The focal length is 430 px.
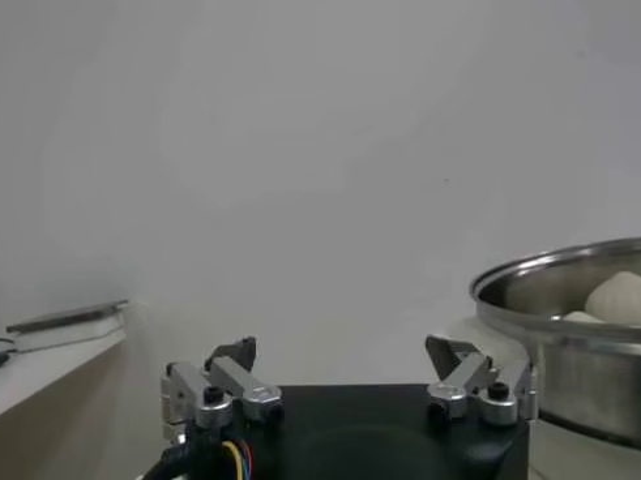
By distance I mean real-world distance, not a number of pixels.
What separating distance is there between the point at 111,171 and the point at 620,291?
2.221 ft

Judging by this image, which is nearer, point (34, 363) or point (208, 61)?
point (34, 363)

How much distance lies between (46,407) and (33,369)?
0.236 metres

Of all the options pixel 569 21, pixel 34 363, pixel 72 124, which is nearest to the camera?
pixel 34 363

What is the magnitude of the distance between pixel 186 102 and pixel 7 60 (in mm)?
293

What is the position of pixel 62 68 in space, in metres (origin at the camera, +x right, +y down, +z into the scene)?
(-0.401, -0.266, 0.663)

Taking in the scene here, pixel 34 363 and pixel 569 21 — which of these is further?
pixel 569 21

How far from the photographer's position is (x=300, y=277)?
66.6 centimetres

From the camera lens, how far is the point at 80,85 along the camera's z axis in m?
0.663

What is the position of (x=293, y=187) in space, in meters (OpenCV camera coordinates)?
(-0.042, -0.080, 0.656)

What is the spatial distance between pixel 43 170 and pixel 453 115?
0.639 meters

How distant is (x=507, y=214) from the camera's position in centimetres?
64.0

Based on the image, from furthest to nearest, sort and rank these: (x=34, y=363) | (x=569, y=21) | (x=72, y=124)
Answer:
(x=72, y=124) → (x=569, y=21) → (x=34, y=363)

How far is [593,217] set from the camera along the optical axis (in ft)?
2.078

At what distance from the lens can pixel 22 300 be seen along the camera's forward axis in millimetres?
693

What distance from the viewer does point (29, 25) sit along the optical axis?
2.165 ft

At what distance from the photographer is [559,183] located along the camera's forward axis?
2.074ft

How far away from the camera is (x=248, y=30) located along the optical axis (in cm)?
64.2

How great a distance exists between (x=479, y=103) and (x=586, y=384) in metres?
0.475

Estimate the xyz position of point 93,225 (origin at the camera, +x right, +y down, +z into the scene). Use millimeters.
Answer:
(-361, -24, 678)

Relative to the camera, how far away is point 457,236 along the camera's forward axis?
0.647 metres

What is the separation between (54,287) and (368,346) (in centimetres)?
51.6

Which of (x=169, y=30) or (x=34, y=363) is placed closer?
(x=34, y=363)
